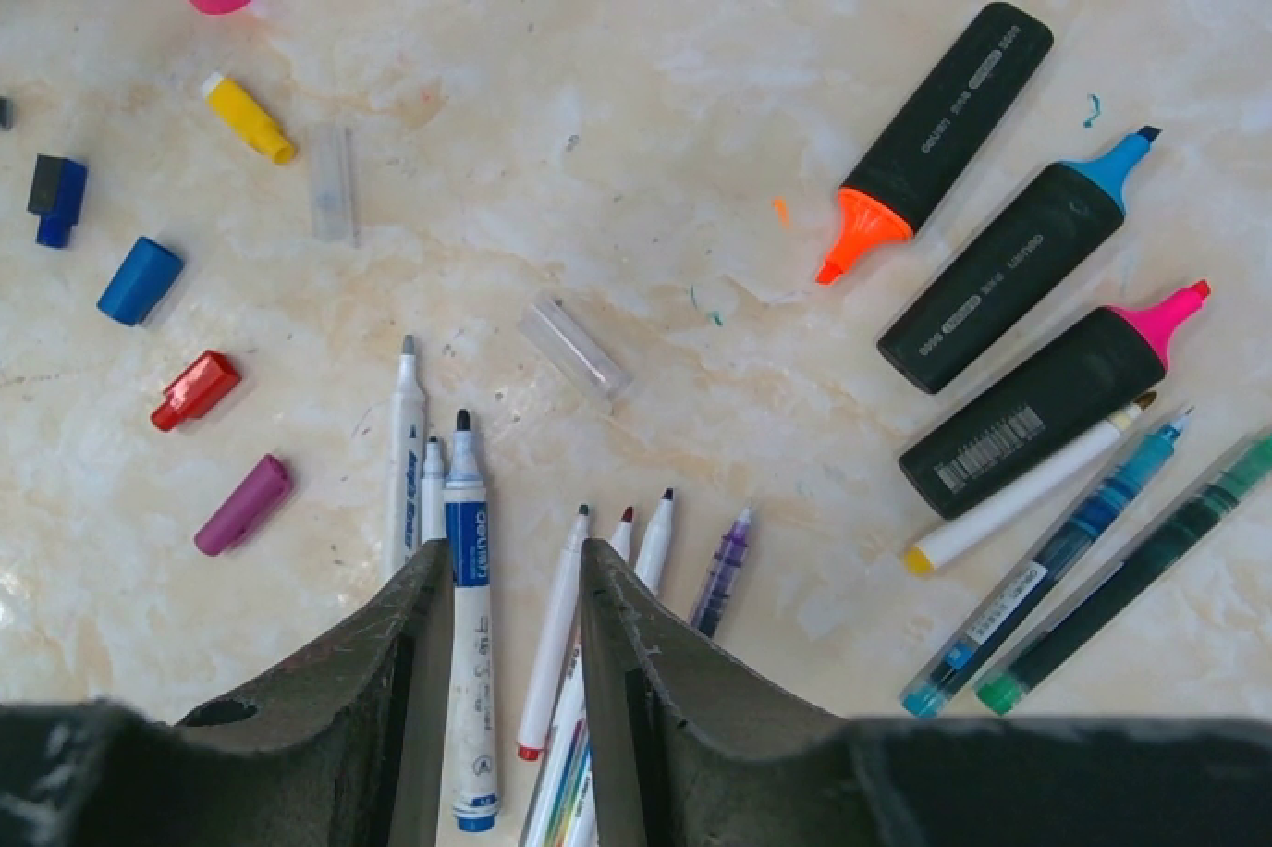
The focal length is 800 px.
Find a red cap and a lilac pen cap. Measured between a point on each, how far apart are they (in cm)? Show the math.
Red cap: pixel (207, 378), depth: about 28.4 cm
Lilac pen cap: pixel (263, 491), depth: about 28.1 cm
Offset across the image: about 4.5 cm
Depth offset = 28.4 - 28.1 = 0.3 cm
Straight-line distance = sqrt(offset across the image^2 + depth offset^2) = sqrt(4.5^2 + 0.3^2) = 4.5 cm
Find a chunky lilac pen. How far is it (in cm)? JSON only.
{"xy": [731, 550], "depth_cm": 25.6}
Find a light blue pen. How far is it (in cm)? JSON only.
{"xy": [1036, 577], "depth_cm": 23.9}
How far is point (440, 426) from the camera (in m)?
0.28
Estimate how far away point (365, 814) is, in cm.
6.7
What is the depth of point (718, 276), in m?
0.27
